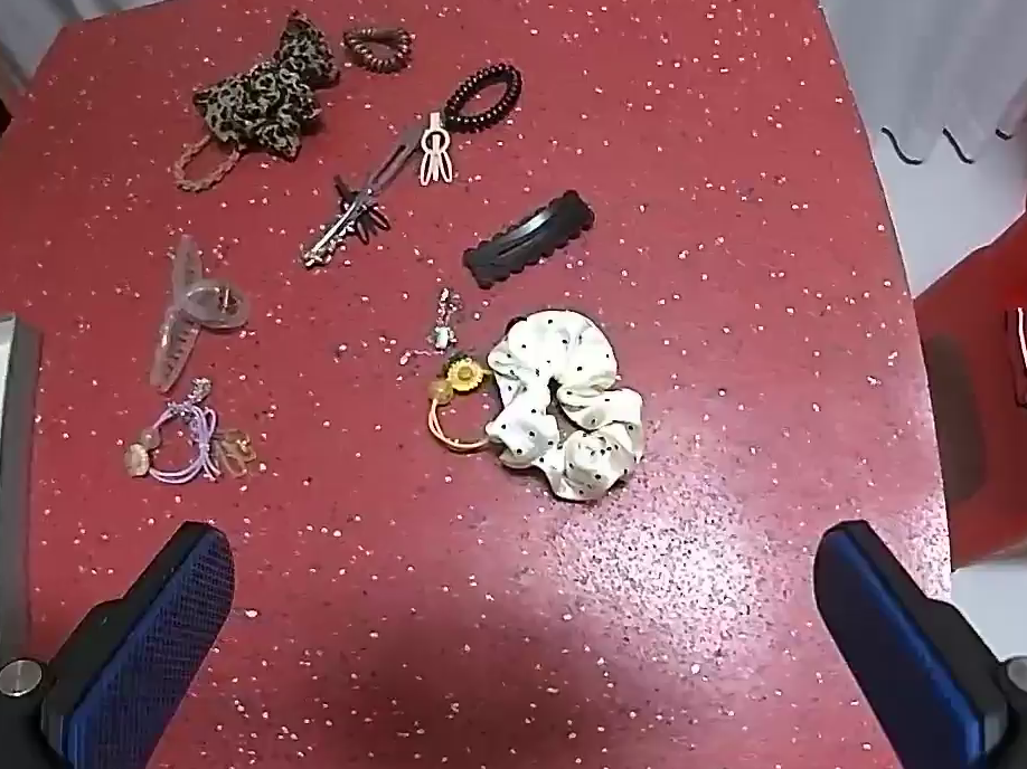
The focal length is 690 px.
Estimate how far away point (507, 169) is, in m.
0.437
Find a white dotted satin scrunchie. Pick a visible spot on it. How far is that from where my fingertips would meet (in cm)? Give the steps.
Where the fingertips would meet: at (528, 525), depth ≈ 12.9 cm
White dotted satin scrunchie: at (585, 456), depth ≈ 32.2 cm
Forward = object depth - fingertip depth = 32.2 - 12.9 = 19.3 cm
Right of the fingertips ≈ 2.9 cm
Down from the fingertips ≈ 2.0 cm
Distance = √(forward² + right² + down²) = √(19.3² + 2.9² + 2.0²) = 19.6 cm
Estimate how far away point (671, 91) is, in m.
0.455
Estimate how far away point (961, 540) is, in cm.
73.5
